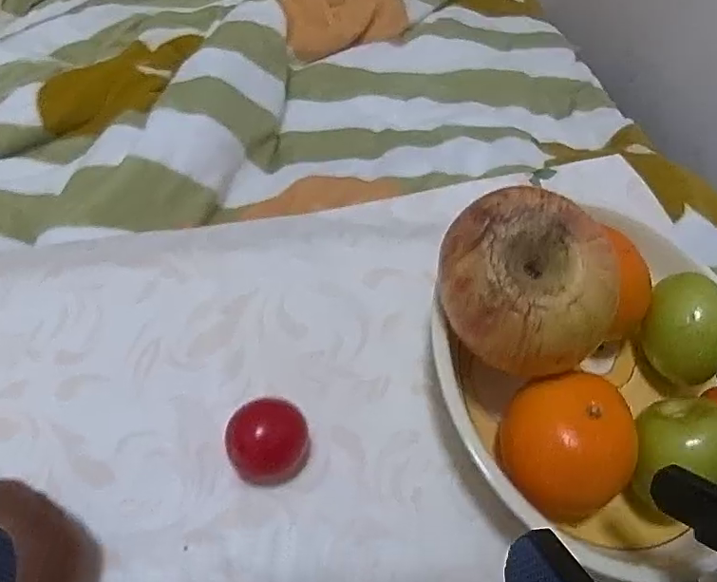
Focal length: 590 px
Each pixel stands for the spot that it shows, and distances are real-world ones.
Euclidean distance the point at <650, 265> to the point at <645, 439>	128mm
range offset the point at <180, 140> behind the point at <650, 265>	186mm
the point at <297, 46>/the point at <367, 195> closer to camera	The point at <367, 195>
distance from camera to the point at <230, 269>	276mm
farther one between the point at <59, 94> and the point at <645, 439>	The point at <59, 94>
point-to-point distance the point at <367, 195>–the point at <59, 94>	363mm
